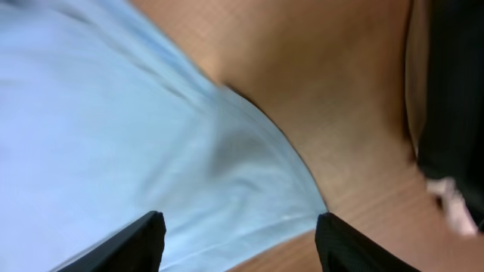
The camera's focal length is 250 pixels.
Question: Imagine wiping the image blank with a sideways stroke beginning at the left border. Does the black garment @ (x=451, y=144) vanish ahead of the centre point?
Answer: No.

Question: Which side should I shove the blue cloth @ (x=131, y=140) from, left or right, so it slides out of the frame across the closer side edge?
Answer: Right.

